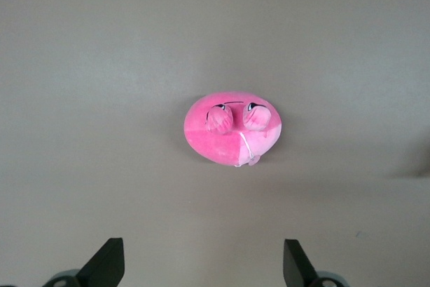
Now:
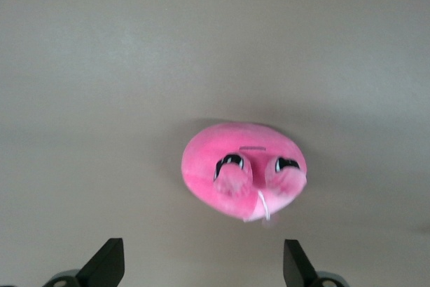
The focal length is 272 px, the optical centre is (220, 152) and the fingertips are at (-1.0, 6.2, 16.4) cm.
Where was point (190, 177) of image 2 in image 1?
[190, 133]
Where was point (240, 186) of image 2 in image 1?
[222, 120]
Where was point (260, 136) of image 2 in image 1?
[239, 95]
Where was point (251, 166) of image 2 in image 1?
[232, 111]
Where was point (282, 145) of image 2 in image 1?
[257, 100]
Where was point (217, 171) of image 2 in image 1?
[207, 117]
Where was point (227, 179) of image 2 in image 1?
[213, 118]
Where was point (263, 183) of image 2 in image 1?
[242, 125]
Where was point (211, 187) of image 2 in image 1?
[206, 136]
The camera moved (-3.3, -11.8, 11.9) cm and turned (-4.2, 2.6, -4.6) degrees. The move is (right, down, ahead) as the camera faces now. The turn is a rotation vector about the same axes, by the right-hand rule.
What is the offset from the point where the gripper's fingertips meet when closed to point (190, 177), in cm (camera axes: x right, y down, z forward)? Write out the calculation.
In image 1: (190, 133)
Lens distortion: small
Without the rotation = (190, 133) rotated by (4.2, -2.6, 4.6) degrees = (180, 110)
Parallax in y = 110 − 177 = -67 px
Pixels from centre = 110 − 152 = -42 px
Depth = (focal length × move down − pixels from centre × move ahead) / parallax = (272 × (-11.8) − (-42) × 11.9) / (-67) = (-3209.6 − (-499.8)) / (-67) = -2709.8 / (-67) = 40.4 cm
Right of the camera = (x − centre x) × depth / focal length = (190 − 220) × 40.4 / 272 = -4.5 cm
Down from the camera = (y − centre y) × depth / focal length = (177 − 152) × 40.4 / 272 = 3.7 cm
Offset = (right, down, depth) − fingertips = (-4.5, 3.7, 40.4) − (-1.0, 6.2, 16.4) = (-3.5, -2.5, 24.0) cm
Would the fingertips close on that exact spot? no
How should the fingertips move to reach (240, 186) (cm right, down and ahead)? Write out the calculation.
In image 1: (222, 120)
Lens distortion: small
Without the rotation = (222, 120) rotated by (4.2, -2.6, 4.6) degrees = (213, 99)
Parallax in y = 99 − 186 = -87 px
Pixels from centre = 99 − 152 = -53 px
Depth = (focal length × move down − pixels from centre × move ahead) / parallax = (272 × (-11.8) − (-53) × 11.9) / (-87) = (-3209.6 − (-630.7)) / (-87) = -2578.9 / (-87) = 29.6 cm
Right of the camera = (x − centre x) × depth / focal length = (240 − 220) × 29.6 / 272 = 2.2 cm
Down from the camera = (y − centre y) × depth / focal length = (186 − 152) × 29.6 / 272 = 3.7 cm
Offset = (right, down, depth) − fingertips = (2.2, 3.7, 29.6) − (-1.0, 6.2, 16.4) = (3.2, -2.5, 13.2) cm
Would the fingertips close on that exact spot? no
